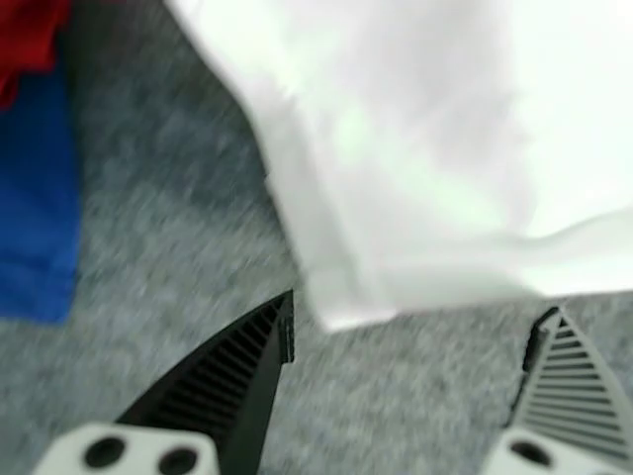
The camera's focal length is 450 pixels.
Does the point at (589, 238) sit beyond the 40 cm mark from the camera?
No

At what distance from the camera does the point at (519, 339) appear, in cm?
16.4 cm

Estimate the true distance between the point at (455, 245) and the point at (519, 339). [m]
0.044 m

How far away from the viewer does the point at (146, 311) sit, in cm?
16.3 cm

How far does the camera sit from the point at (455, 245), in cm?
15.4 cm

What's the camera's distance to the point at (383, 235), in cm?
15.5 cm

